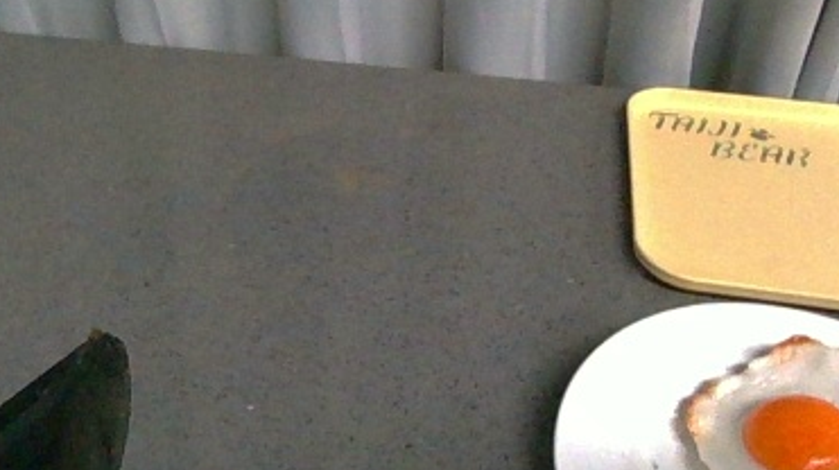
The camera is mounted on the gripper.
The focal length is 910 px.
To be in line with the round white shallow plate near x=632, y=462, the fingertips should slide 0.087 metres right.
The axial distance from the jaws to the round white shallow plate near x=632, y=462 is 0.190 metres.
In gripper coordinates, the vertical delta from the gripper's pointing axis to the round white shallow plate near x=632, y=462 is 0.224 metres down.
